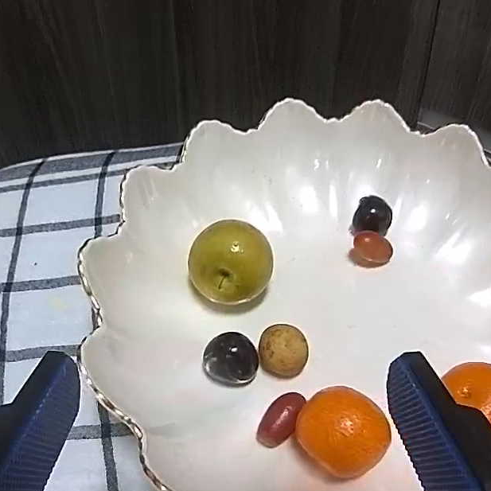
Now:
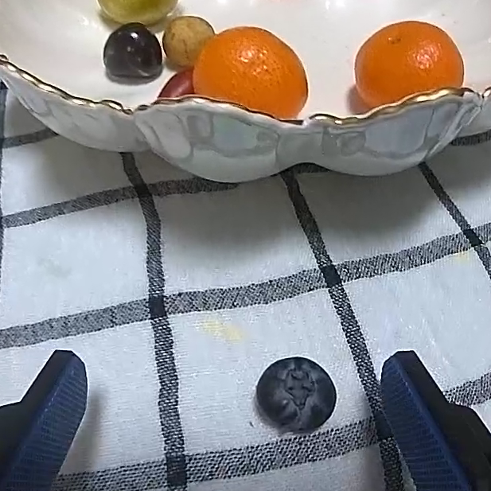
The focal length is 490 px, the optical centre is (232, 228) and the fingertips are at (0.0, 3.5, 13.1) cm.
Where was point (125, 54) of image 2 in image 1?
[225, 363]
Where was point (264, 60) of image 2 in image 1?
[358, 426]
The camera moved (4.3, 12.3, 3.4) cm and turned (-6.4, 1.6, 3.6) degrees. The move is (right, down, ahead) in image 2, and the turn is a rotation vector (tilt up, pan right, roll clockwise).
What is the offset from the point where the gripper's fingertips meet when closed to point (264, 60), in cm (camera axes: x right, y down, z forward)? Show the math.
Same point in image 1: (358, 426)
Lens distortion: too large to triangulate
Depth by eye ~ 16.8 cm
Right of the camera ~ 1.2 cm
Down from the camera ~ -6.1 cm
From the fingertips = (right, down, depth) - fingertips = (1.2, -6.1, 16.8) - (0.0, 3.5, 13.1) = (1.2, -9.6, 3.7) cm
Is that point where the fingertips would close? no
